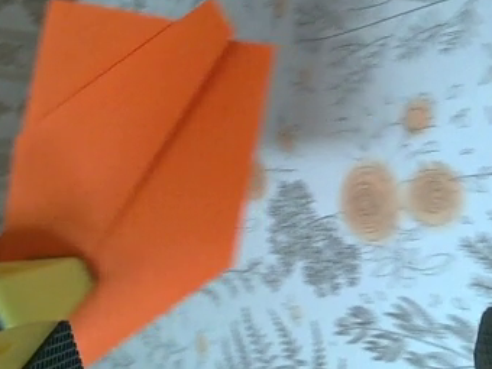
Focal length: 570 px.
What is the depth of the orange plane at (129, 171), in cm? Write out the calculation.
True size ≈ 14.5 cm
Opposite edges: (91, 362), (161, 18)
Apparent size = √((161 - 91)² + (362 - 18)²) = 351 px
Distance from the camera = focal length · true size / apparent size = 570 · 14.5 / 351 = 23.5 cm
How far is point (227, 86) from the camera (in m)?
0.241
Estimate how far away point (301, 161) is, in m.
0.340
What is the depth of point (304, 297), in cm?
33.3
